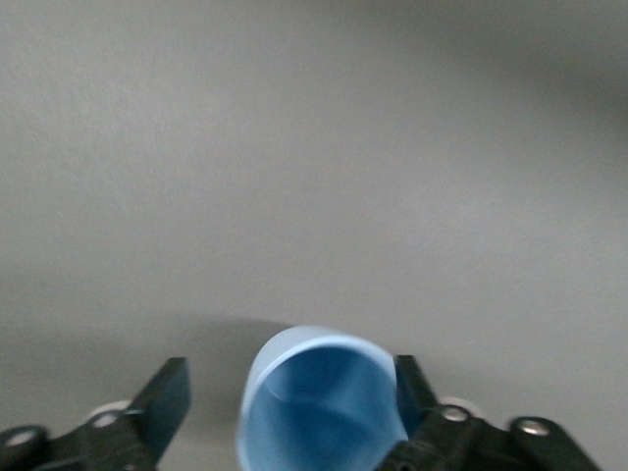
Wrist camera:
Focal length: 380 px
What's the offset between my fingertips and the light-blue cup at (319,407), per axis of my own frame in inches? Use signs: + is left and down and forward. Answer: (-0.5, +2.1, +3.1)
